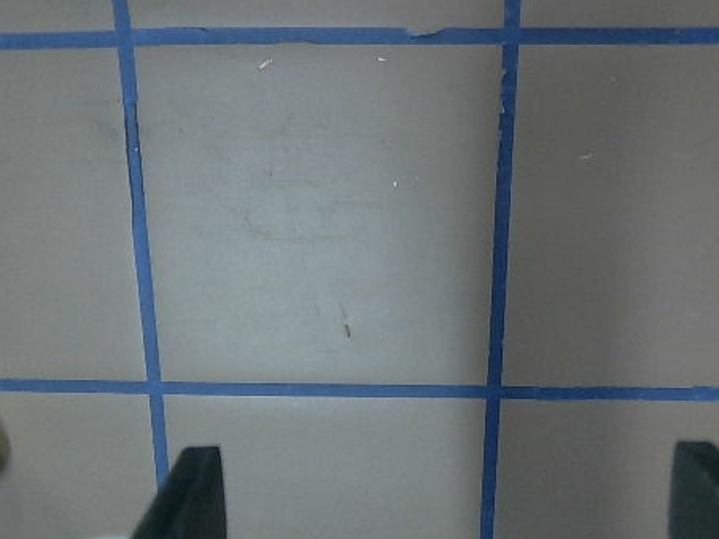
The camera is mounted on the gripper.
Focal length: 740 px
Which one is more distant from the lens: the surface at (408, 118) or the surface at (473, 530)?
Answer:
The surface at (473, 530)
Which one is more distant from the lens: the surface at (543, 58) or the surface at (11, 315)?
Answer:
The surface at (11, 315)
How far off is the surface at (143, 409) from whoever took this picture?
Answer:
0.538 m
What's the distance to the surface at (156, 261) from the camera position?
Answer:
0.507 m
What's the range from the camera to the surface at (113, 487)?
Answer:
0.558 m
